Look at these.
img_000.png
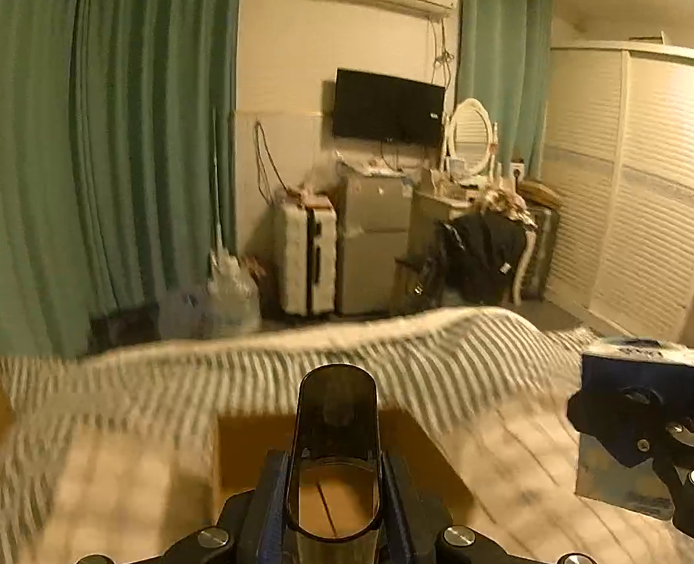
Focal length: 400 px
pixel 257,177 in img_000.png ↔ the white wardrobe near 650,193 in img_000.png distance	2.41 m
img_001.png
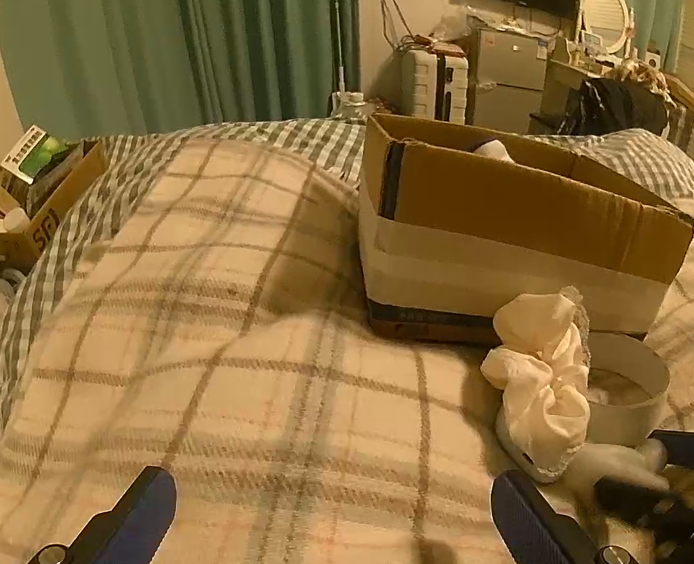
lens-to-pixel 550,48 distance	1.87 m
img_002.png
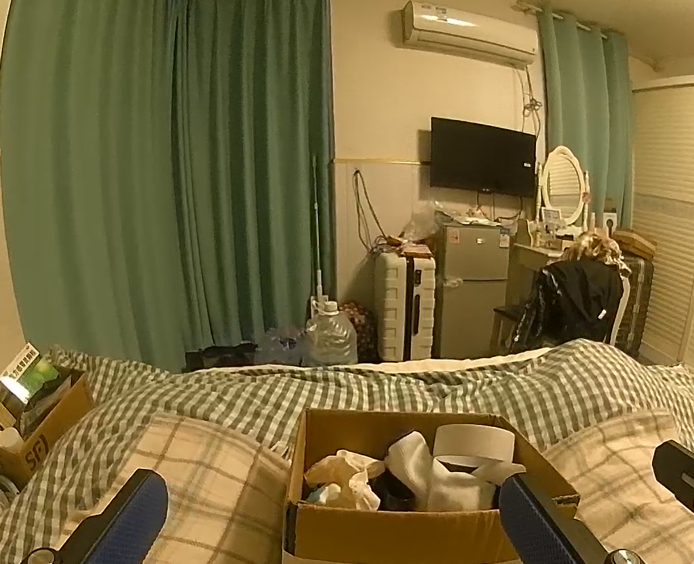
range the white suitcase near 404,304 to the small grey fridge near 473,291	0.40 m
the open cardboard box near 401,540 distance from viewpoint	0.21 m
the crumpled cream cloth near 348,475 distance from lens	0.34 m
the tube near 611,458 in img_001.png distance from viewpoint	0.15 m
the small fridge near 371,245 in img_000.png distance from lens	2.22 m
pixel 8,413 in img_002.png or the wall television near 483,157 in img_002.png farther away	The wall television near 483,157 in img_002.png
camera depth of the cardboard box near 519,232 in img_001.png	0.20 m
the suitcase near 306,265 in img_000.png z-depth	2.10 m
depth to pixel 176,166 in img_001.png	0.33 m
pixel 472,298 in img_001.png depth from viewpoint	0.22 m
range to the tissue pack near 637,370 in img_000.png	0.12 m
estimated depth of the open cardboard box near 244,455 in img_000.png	0.40 m
